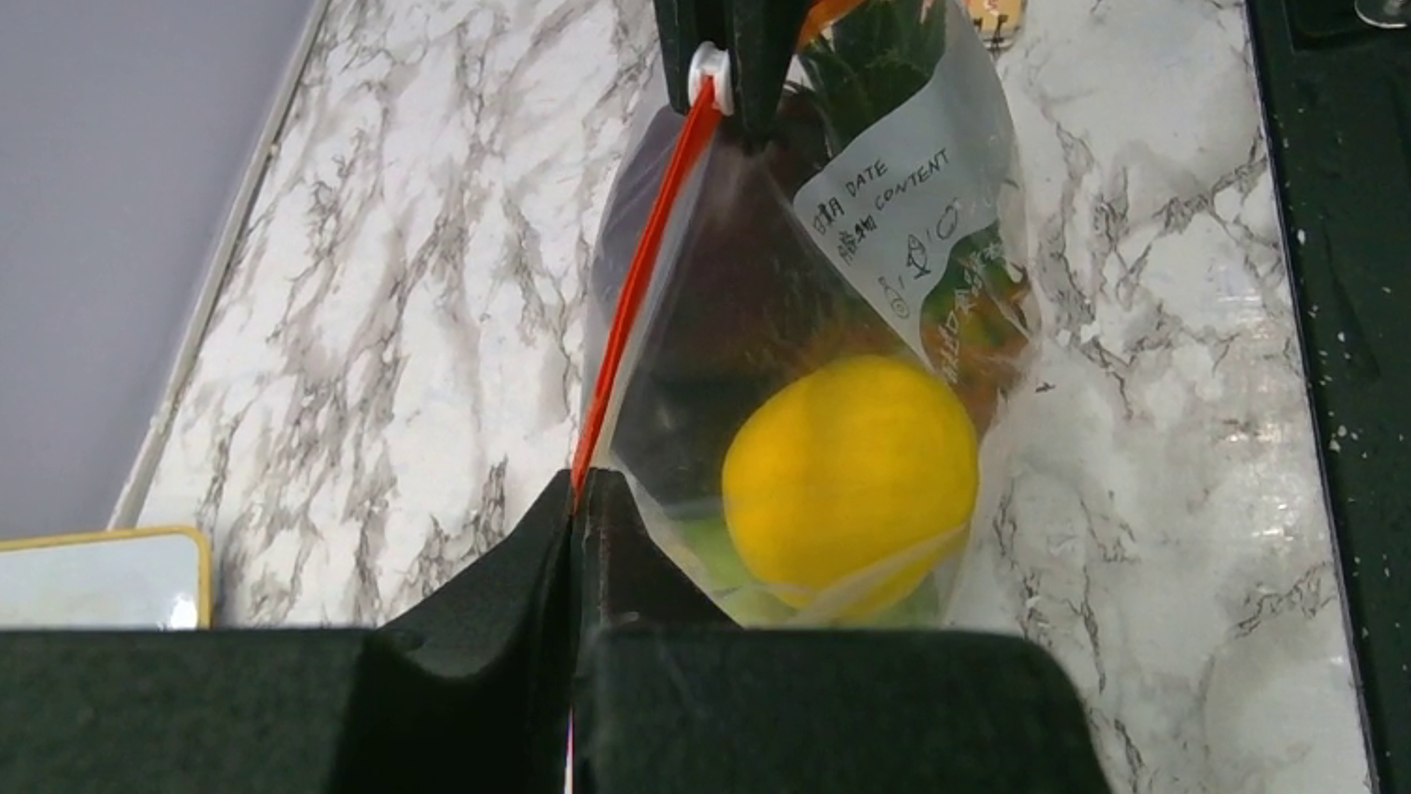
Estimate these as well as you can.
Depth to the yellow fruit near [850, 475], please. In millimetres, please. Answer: roughly 207 millimetres
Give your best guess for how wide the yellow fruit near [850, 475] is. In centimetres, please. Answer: roughly 7.1 centimetres
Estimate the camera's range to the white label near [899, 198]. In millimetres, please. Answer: roughly 219 millimetres
